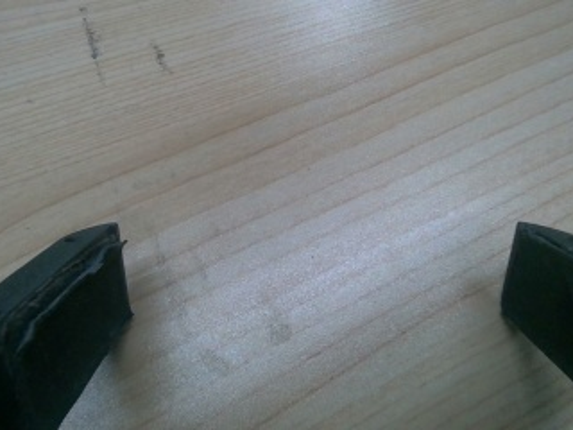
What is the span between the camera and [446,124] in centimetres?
12.6

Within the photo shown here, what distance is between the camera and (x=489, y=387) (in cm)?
9.2

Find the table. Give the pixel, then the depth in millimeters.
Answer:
[294, 115], 125 millimeters

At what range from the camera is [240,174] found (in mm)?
115

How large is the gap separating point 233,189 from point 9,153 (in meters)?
0.072

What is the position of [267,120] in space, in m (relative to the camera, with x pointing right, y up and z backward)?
(-0.006, 0.030, -0.124)

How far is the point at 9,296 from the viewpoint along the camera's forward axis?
0.057 meters

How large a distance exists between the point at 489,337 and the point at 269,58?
109mm

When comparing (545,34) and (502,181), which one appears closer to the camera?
(502,181)

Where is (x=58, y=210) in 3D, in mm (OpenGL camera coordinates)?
(-66, 1, -109)

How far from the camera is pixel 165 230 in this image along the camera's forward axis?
107 millimetres

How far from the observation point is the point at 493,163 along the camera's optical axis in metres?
0.120

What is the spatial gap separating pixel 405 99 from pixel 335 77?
0.024 metres

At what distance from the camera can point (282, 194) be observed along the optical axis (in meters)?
0.113

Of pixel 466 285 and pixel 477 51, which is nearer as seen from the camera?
pixel 466 285

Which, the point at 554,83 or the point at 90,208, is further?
the point at 554,83

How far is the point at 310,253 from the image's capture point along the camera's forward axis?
105 mm

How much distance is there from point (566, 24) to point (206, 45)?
134 mm
